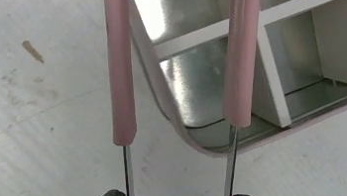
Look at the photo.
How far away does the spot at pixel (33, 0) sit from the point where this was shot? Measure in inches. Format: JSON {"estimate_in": 8.0}
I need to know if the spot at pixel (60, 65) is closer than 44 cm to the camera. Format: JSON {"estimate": true}
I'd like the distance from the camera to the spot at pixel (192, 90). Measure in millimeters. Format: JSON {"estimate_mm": 222}
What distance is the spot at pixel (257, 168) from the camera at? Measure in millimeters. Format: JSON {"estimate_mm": 237}
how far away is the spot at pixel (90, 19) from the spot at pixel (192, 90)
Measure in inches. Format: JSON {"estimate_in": 2.4}
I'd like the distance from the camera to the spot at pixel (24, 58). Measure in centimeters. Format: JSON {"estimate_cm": 20.7}
